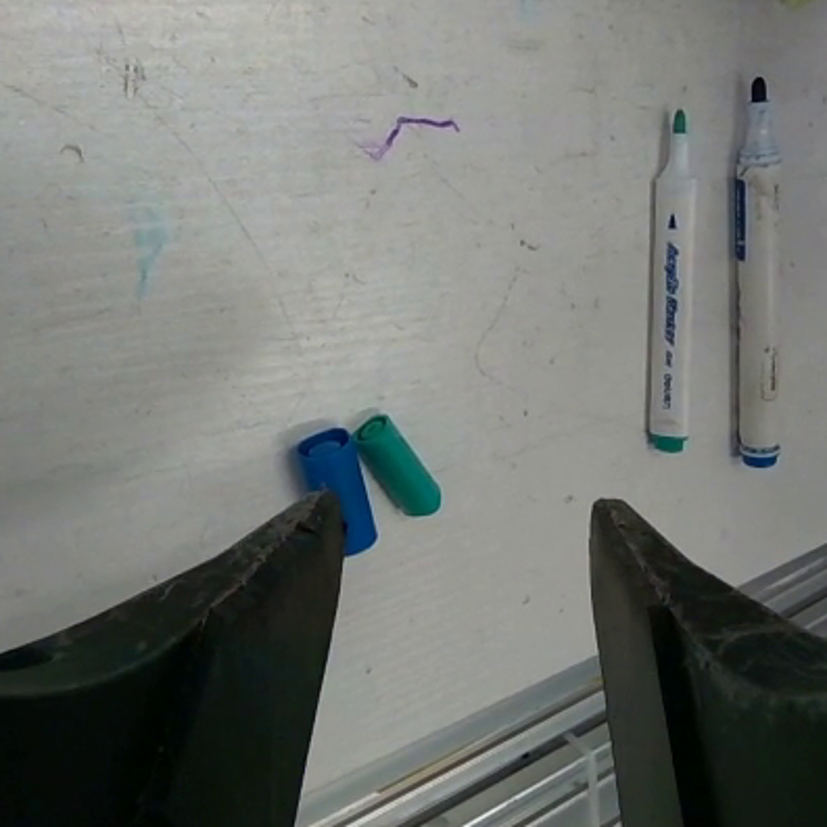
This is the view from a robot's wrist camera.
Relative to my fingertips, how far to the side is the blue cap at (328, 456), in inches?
1.4in left to line up with the blue cap at (328, 456).
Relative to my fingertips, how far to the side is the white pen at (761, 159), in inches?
3.6in right to line up with the white pen at (761, 159).
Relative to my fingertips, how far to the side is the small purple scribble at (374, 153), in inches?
1.0in left to line up with the small purple scribble at (374, 153).
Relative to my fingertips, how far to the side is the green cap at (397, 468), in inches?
0.8in left to line up with the green cap at (397, 468).
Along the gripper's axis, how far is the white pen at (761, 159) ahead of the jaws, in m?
0.155m in the pointing direction.
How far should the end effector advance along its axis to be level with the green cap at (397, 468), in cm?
5.0cm.
